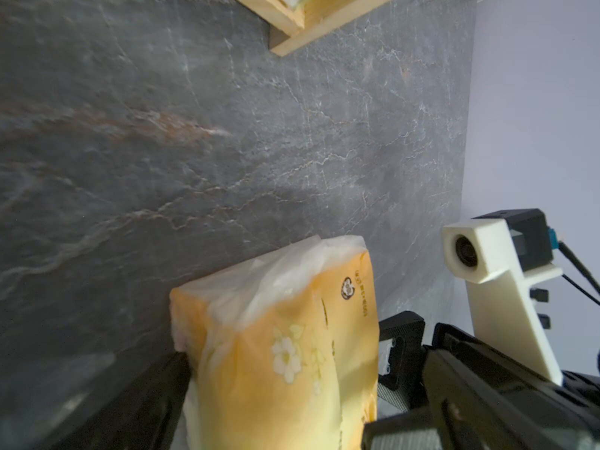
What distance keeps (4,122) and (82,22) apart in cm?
3.6

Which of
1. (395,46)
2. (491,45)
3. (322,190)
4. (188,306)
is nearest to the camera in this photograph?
(188,306)

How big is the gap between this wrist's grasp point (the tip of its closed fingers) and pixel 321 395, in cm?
1.5

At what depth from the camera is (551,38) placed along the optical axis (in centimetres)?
46.1

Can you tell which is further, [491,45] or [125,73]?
[491,45]

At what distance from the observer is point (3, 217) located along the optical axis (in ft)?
0.229

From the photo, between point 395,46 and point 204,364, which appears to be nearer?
point 204,364

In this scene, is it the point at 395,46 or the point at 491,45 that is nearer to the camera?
the point at 395,46

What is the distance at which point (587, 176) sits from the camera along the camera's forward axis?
43.5 centimetres

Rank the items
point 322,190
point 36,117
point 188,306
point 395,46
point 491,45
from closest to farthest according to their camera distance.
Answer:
point 36,117 → point 188,306 → point 322,190 → point 395,46 → point 491,45

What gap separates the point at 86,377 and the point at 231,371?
0.163ft

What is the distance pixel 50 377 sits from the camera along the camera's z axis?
3.14 inches

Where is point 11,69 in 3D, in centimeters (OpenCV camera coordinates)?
(-7.9, -4.0, 6.9)

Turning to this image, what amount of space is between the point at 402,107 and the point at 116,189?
25.7 centimetres

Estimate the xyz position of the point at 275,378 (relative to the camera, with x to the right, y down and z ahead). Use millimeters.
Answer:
(-8, 48, 86)

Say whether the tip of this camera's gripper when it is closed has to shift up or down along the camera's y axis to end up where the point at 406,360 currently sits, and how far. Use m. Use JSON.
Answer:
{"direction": "down", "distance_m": 0.037}

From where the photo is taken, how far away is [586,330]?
0.441 metres

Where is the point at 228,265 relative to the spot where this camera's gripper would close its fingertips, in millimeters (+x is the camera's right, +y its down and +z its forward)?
(-35, -31, 26)

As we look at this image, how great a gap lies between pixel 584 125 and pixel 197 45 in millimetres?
645

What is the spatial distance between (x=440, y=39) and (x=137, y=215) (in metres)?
0.398

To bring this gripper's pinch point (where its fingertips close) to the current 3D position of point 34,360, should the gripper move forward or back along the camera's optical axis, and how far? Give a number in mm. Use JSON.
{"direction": "back", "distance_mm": 19}

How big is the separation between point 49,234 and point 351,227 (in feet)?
0.557

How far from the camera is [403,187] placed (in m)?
0.269

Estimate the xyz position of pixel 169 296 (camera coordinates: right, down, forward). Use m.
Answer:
(-0.053, 0.027, 0.103)

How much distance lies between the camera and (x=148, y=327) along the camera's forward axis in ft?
0.324

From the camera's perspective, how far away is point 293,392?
3.49 inches

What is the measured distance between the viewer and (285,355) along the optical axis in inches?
3.54
